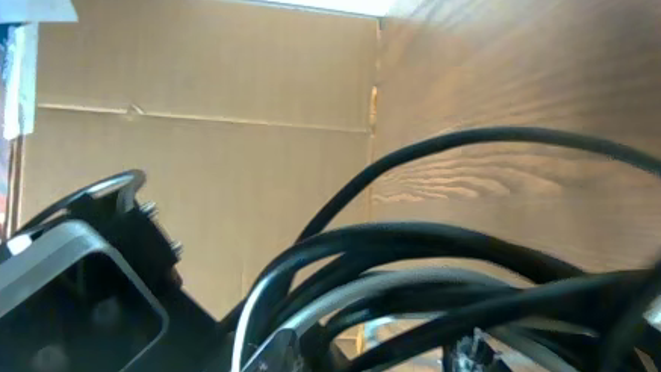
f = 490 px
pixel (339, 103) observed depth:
35 in.
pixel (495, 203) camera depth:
16 in.
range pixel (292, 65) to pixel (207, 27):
6 in.
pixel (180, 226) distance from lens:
32 in.
